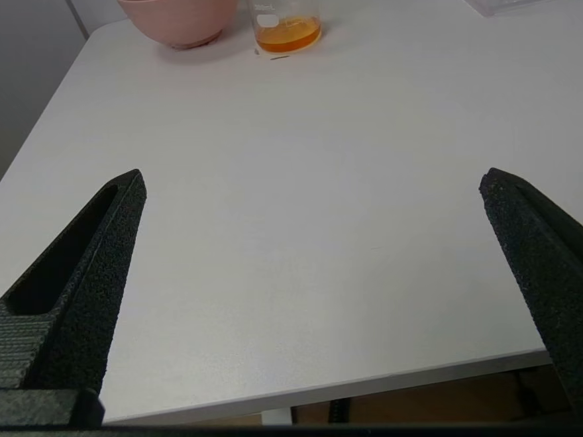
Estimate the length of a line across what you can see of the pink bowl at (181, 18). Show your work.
Actual size ≈ 12.8 cm
Opposite edges: (122, 8), (237, 2)
Size in pixels = √((237 - 122)² + (8 - 2)²) = 115 px
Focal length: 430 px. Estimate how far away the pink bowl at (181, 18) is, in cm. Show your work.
Distance = focal length × actual size / size in pixels = 430 × 12.8 / 115 = 47.9 cm
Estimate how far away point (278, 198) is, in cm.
30.8
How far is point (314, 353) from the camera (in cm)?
22.3
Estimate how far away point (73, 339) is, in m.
0.079
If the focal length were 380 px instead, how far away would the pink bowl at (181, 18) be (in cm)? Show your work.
Distance = focal length × actual size / size in pixels = 380 × 12.8 / 115 = 42.3 cm
